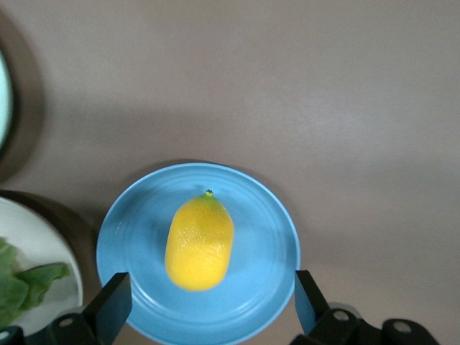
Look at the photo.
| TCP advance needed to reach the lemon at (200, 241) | 6.2 centimeters. |
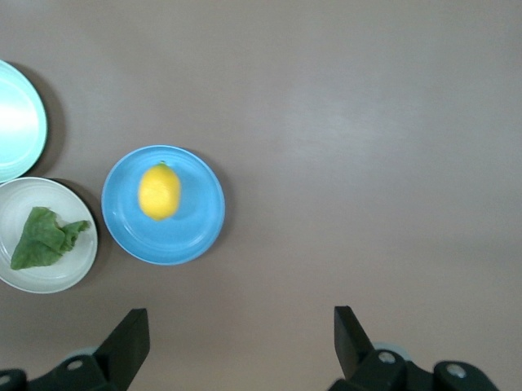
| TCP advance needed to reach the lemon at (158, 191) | 31.1 centimeters. |
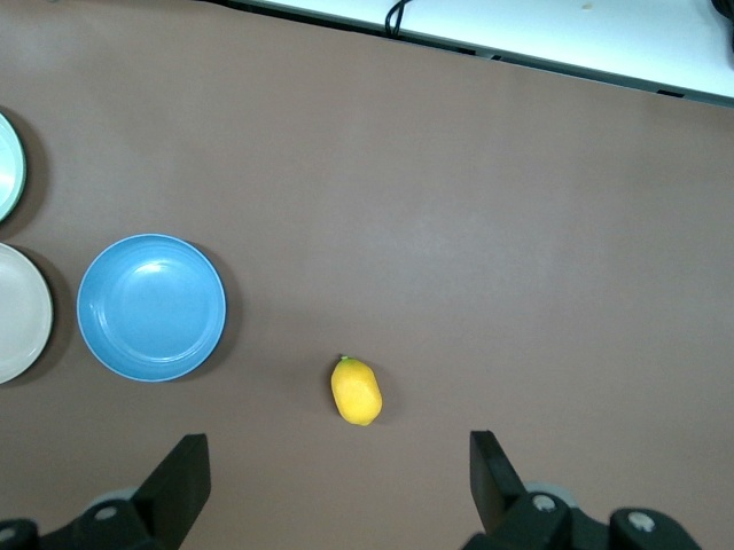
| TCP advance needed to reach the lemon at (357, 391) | 38.0 centimeters. |
